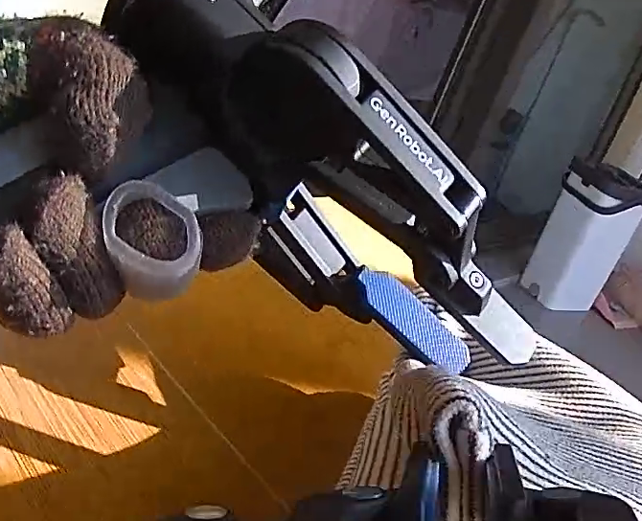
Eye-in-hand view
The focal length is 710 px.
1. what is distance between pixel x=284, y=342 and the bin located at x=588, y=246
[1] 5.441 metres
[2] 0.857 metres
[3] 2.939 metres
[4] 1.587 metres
[4] 1.587 metres
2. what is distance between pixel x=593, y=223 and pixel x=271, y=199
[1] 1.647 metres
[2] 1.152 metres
[1] 1.647 metres
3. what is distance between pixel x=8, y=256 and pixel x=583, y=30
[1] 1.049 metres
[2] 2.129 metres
[2] 2.129 metres
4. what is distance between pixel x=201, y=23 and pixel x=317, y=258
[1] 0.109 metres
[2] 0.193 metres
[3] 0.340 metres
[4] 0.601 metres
[1] 0.109 metres
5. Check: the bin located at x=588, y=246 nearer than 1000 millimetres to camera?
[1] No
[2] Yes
[1] No
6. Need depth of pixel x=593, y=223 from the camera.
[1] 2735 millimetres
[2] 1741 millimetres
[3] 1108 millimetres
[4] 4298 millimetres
[2] 1741 millimetres
